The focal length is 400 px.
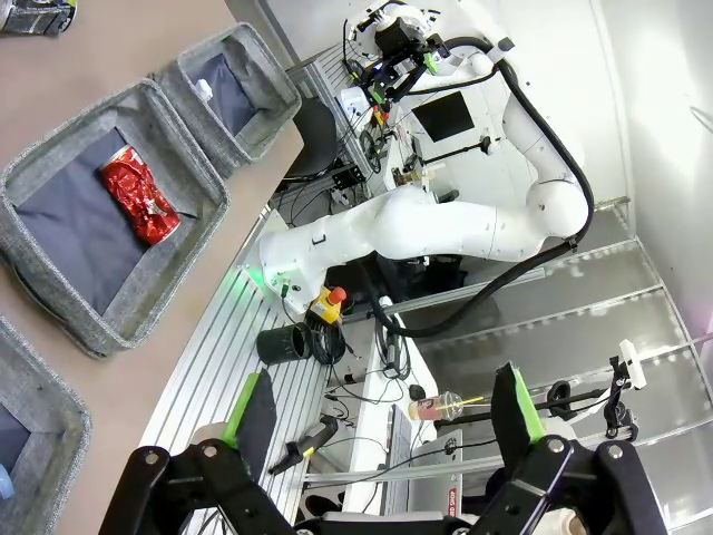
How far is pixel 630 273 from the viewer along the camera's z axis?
2.771 meters

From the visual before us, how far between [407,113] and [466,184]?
1271 mm

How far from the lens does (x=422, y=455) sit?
1111 mm

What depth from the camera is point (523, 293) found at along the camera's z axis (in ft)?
10.534

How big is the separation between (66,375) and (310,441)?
2.154ft

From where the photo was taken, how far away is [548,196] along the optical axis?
2.213ft

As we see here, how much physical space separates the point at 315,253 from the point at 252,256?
0.495 feet

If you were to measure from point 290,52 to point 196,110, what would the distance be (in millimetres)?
2941

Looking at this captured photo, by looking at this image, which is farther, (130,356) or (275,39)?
(275,39)

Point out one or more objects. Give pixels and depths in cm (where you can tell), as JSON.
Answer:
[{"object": "crushed dark printed can", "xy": [33, 15]}, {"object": "crushed red can", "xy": [139, 195], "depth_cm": 43.6}]

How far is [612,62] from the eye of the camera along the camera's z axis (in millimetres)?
2512

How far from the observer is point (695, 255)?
2.063m

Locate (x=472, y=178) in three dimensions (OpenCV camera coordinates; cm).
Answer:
(102.0, -86.8, 352.9)

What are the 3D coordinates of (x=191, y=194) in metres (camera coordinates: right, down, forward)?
(-0.244, -0.114, 0.535)

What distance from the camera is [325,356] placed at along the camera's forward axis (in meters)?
1.053

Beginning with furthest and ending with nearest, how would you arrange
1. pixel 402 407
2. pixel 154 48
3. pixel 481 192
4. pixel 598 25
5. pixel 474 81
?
pixel 481 192
pixel 598 25
pixel 474 81
pixel 402 407
pixel 154 48

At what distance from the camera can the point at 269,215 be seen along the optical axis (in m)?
1.007

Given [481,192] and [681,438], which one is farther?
[481,192]
